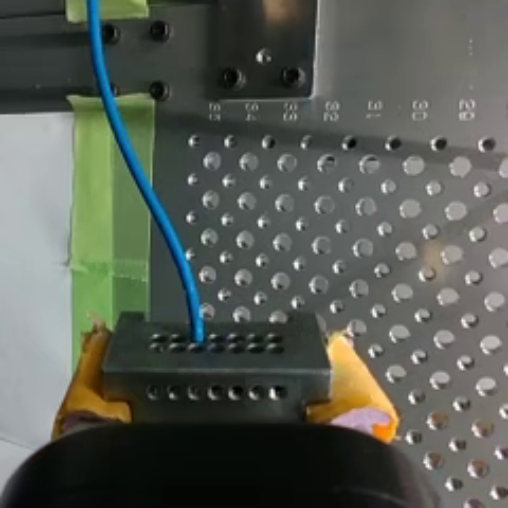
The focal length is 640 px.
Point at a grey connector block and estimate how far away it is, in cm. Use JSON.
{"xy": [216, 354], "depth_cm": 11.7}
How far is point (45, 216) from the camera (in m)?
0.376
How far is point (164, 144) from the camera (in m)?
0.341
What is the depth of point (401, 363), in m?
0.310
